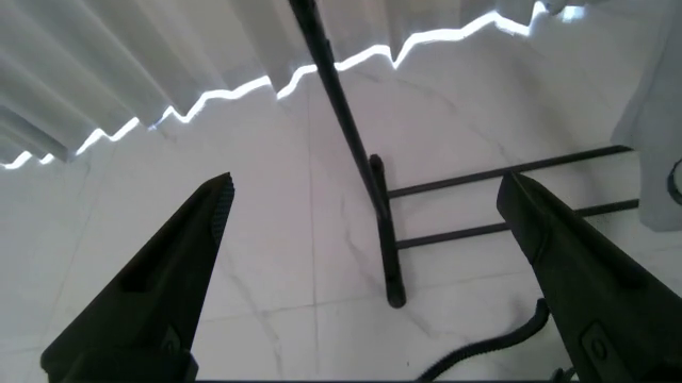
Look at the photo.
Let me know whether the spot at pixel (272,57) is farther from the camera than 0.5 m. yep
Let me know whether the spot at pixel (489,170) is farther from the camera than 0.5 m. yep
Let me know whether the spot at pixel (534,78) is farther from the camera than 1.7 m. nope
Let me know whether the spot at pixel (261,362) is farther from the camera than 1 m. nope
Let me know whether the spot at pixel (619,85) is farther from the camera than 0.56 m. yep
Let me know whether the spot at pixel (151,173) is farther from the camera than 2 m. nope
